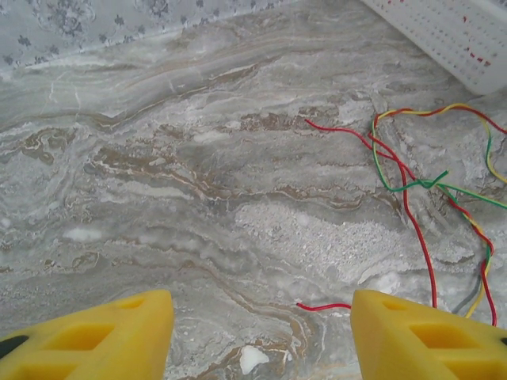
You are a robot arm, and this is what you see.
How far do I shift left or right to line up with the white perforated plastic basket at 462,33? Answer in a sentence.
The lateral move that lines the hand up with the white perforated plastic basket at 462,33 is 23.9 centimeters to the right.
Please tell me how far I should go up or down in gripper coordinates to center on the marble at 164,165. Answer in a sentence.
The up/down offset of the marble at 164,165 from the tool axis, in the end effector's frame, is 4.2 centimeters down.
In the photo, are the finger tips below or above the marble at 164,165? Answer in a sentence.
The finger tips appear below the marble at 164,165 in the photo.
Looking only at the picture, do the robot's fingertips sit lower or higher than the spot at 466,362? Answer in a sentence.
In the picture, the robot's fingertips appear higher than the spot at 466,362.
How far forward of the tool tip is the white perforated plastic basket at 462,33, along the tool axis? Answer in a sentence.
In the gripper's forward direction, the gap from the tips to the white perforated plastic basket at 462,33 measures 34.5 centimeters.
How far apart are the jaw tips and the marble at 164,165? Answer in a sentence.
The marble at 164,165 lies roughly 25.1 centimeters from the fingertips.
